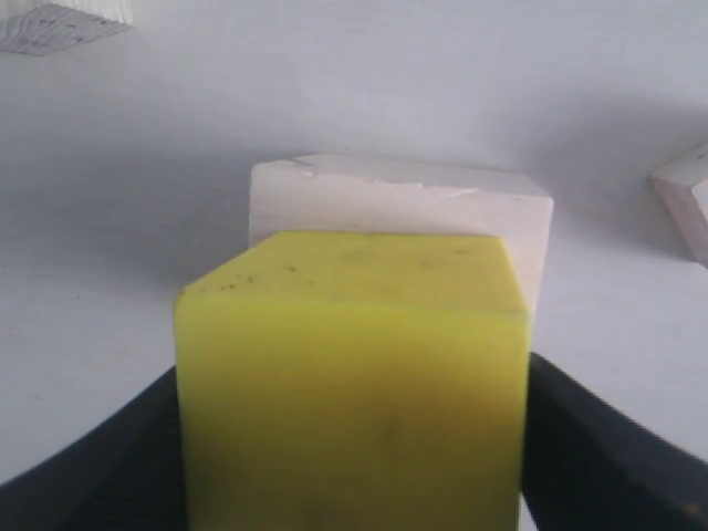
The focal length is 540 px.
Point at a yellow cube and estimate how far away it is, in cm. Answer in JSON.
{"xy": [352, 365], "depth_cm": 9.2}
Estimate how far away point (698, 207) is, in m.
0.167
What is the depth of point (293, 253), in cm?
12.4
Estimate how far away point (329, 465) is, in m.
0.095
